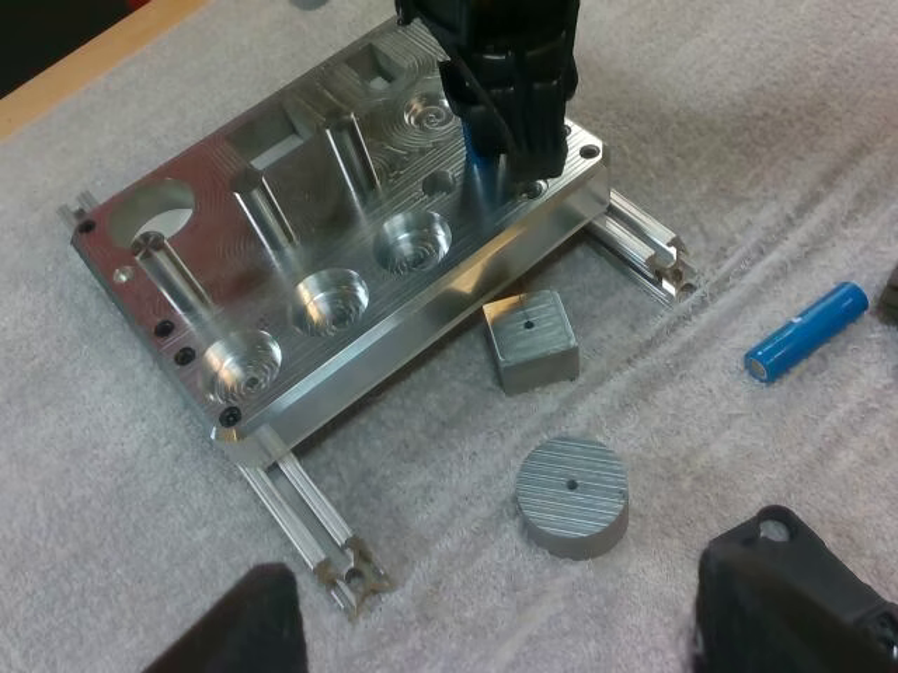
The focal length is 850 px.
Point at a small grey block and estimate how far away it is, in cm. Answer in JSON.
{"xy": [531, 335], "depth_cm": 42.3}
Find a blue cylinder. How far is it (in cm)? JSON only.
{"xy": [834, 311], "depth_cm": 41.9}
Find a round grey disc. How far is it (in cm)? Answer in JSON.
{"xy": [571, 490], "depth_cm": 37.8}
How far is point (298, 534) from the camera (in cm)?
39.5
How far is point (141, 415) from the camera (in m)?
0.47
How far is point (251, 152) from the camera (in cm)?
50.8
